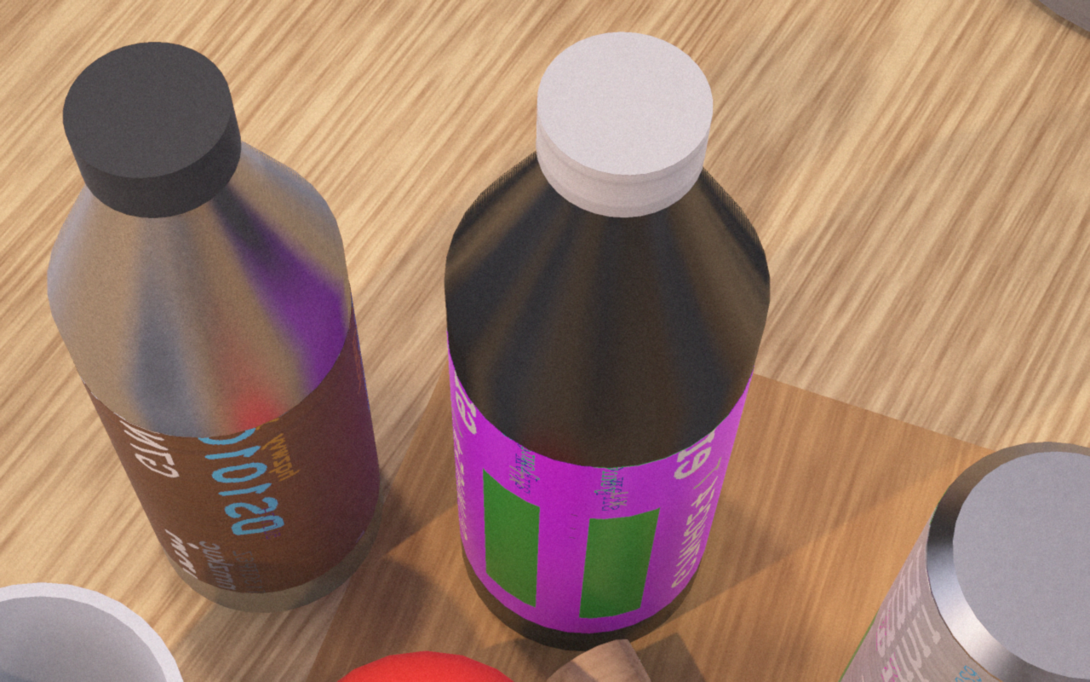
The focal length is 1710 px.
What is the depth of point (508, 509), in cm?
37.9
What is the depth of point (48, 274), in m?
0.35
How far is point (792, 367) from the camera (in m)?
0.49
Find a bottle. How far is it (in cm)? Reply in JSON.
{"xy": [215, 334], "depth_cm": 33.2}
